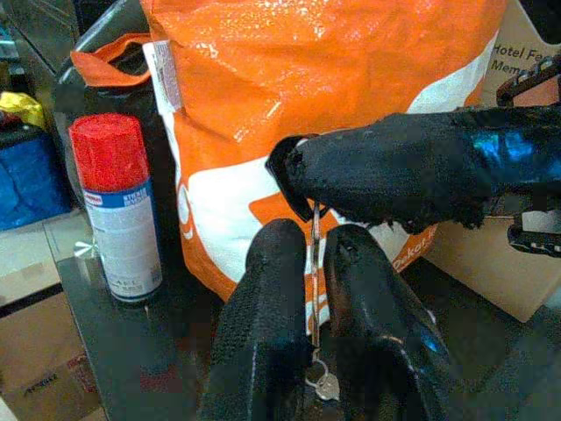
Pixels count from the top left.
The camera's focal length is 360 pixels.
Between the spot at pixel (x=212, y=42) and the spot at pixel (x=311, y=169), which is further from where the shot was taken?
The spot at pixel (x=212, y=42).
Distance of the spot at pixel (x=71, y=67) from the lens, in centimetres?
Roughly 36.2cm.
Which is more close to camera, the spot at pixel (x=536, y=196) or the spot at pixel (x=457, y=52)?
The spot at pixel (x=536, y=196).
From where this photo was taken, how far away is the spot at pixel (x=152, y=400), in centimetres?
Roughly 31.8cm.
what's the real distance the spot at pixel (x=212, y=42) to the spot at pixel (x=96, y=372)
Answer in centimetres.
Roughly 32.0cm.
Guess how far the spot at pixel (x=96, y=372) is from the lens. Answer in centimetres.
Roughly 34.2cm.
